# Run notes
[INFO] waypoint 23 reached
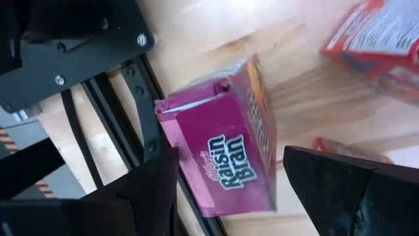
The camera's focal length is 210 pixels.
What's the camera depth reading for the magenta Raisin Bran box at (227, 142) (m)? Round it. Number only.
0.09
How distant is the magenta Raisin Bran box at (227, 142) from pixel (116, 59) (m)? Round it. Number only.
0.13
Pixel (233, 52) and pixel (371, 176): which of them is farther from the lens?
pixel (233, 52)
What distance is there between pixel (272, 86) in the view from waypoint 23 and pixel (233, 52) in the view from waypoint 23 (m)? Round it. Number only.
0.04
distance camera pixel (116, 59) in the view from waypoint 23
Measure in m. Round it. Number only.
0.17
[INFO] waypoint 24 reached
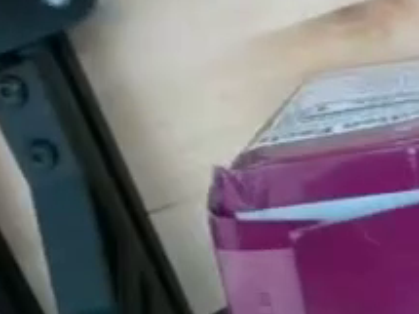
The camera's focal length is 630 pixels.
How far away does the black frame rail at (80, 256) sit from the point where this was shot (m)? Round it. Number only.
0.18
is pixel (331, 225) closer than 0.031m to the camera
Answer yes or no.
no
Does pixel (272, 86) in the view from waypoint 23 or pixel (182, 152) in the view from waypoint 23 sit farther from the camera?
pixel (272, 86) in the view from waypoint 23
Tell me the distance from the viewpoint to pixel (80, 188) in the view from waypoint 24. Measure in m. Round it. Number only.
0.18
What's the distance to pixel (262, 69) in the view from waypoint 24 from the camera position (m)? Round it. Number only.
0.18
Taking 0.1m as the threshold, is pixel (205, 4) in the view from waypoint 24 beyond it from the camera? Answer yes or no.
yes
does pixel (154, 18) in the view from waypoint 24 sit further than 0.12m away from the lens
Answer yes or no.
yes
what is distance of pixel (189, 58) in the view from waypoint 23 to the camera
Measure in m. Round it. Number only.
0.18
